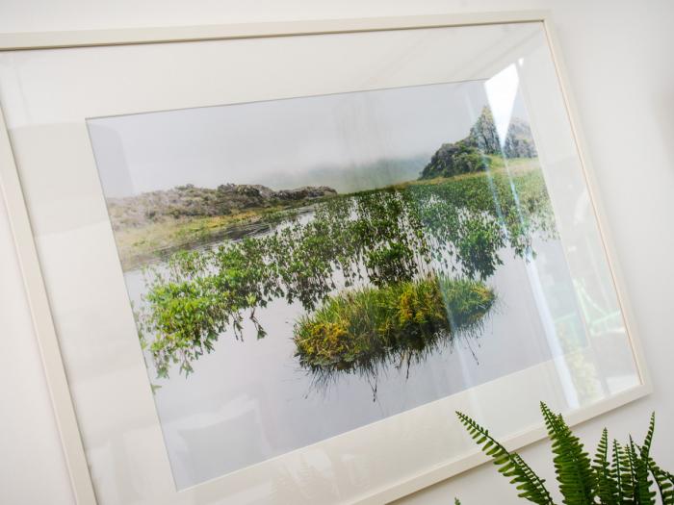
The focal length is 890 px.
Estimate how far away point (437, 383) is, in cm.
102.0
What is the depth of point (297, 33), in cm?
101.7
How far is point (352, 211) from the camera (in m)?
1.010
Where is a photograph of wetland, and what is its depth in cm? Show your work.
Position in the image: (326, 262)
Endpoints: (130, 300), (554, 215)
Size in the image = √((554 - 130)² + (300 - 215)²) = 432 px
True size ≈ 48.0 cm
Distance = focal length · true size / size in the image = 890 · 48.0 / 432 = 98.9 cm
